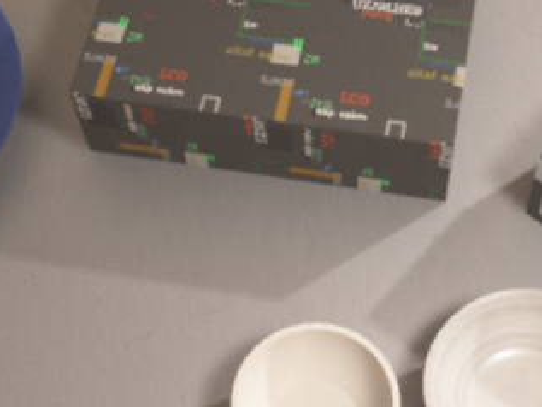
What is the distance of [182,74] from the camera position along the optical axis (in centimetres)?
64.1

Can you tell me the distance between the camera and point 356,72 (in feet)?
2.081

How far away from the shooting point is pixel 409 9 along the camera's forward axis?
2.141 feet

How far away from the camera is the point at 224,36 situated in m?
0.651

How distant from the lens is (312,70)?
0.637m

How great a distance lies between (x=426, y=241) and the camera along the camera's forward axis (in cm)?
65.0

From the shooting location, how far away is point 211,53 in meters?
0.646
